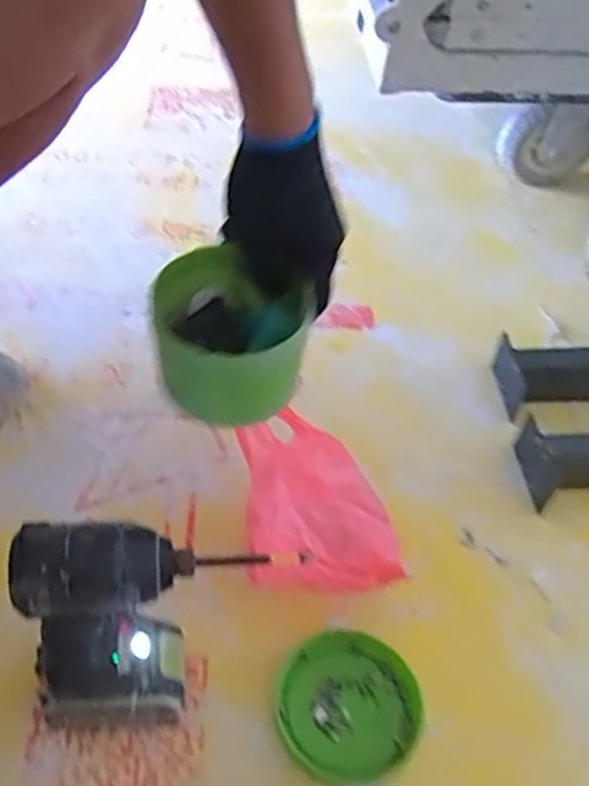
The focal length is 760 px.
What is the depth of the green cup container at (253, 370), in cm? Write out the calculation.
Edges: (228, 242), (228, 427)
True span ≈ 13.7 cm
Span in the image = 427 − 242 = 185 px
Depth = focal length × true span ÷ span in the image = 760 × 13.7 ÷ 185 = 56.3 cm
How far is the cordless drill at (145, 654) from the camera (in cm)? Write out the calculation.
Edges: (8, 560), (307, 560)
True span ≈ 21.9 cm
Span in the image = 307 − 8 = 299 px
Depth = focal length × true span ÷ span in the image = 760 × 21.9 ÷ 299 = 55.7 cm
